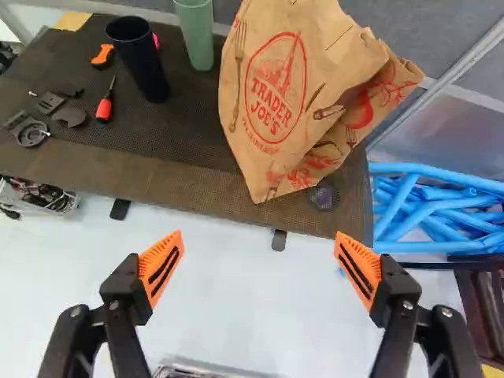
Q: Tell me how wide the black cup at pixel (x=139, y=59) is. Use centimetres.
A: Approx. 8.1 cm.
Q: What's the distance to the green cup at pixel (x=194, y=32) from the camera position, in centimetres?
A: Approx. 47.0 cm.
